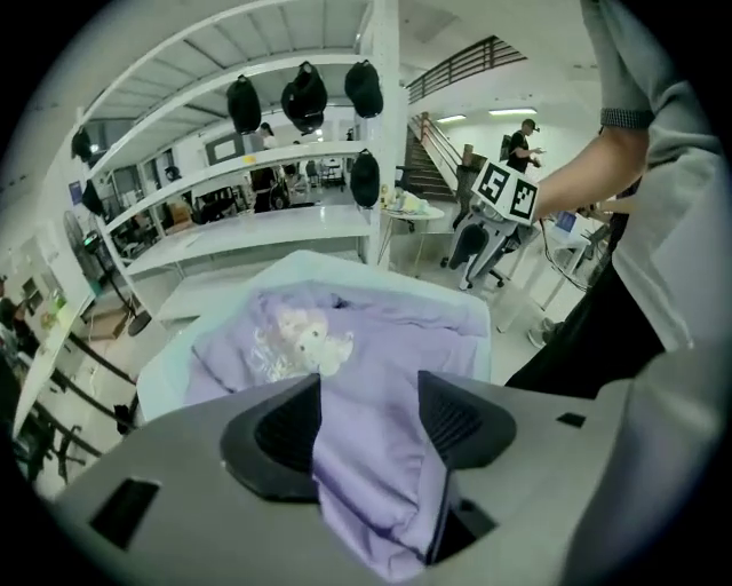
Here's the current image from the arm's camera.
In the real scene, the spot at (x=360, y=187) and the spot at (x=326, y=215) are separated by 440 mm, point to point.
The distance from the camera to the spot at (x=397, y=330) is 304 mm.
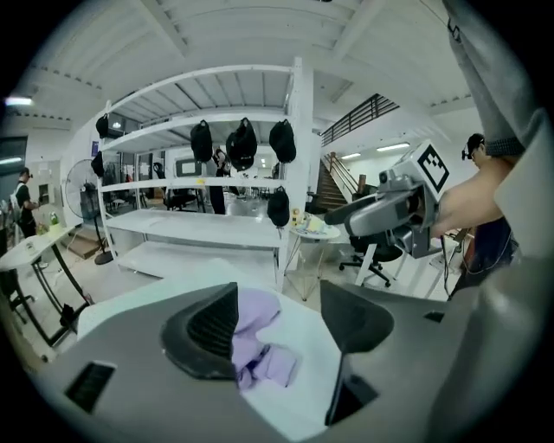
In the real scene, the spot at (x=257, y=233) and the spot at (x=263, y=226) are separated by 181 mm, point to point.
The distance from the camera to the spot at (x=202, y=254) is 1360 mm.
